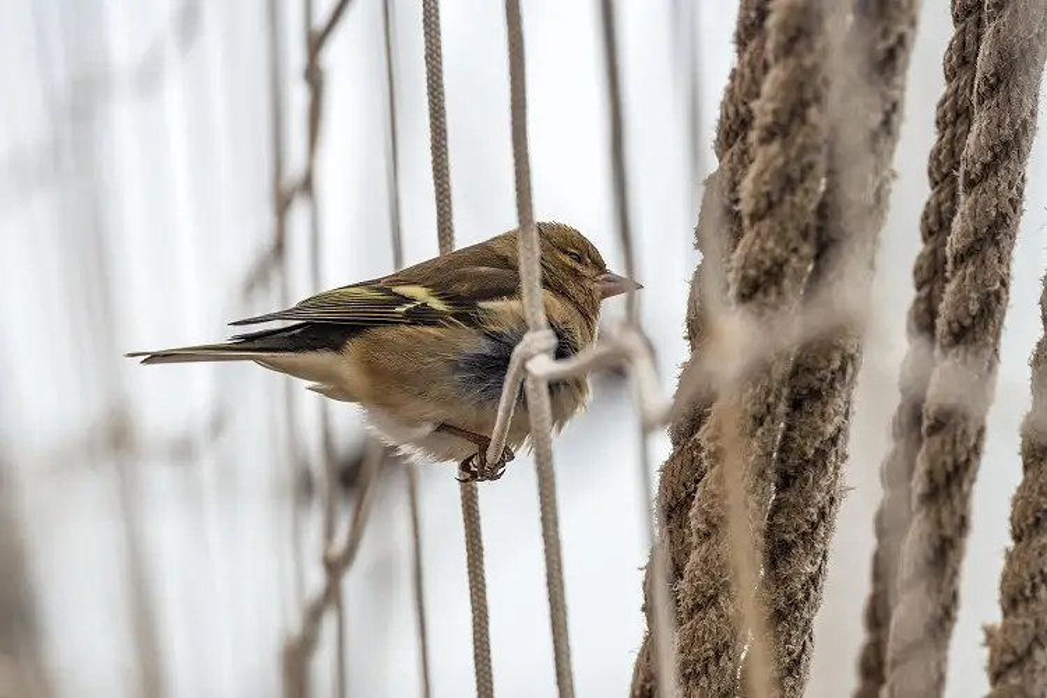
Prompt: How far away from the viewer does the small brown bird at [436, 341] sit?
Response: About 51.8 centimetres from the camera.

Prompt: Looking at the small brown bird at [436, 341], how wide is it?
Response: Close to 6.2 centimetres.

Prompt: Can u tell how long the small brown bird at [436, 341] is
Response: I'd put the small brown bird at [436, 341] at 14.5 centimetres.

